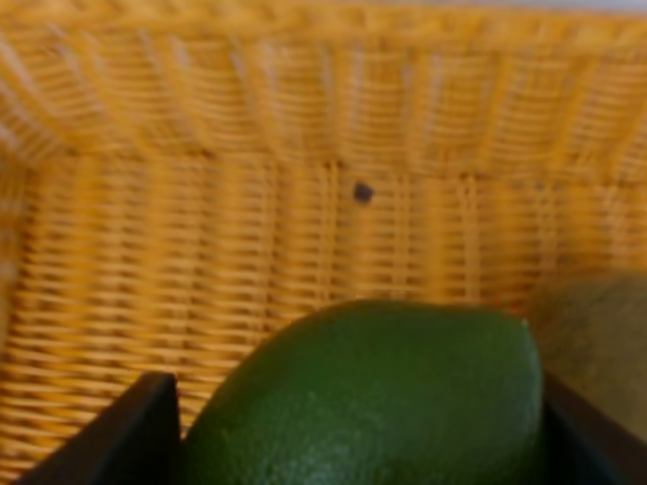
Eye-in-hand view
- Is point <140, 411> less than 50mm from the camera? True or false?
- False.
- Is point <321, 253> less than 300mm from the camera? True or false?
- True.
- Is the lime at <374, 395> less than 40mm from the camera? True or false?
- False.
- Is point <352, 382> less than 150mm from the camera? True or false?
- True.
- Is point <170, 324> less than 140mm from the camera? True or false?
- False.
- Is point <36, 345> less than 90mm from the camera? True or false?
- False.
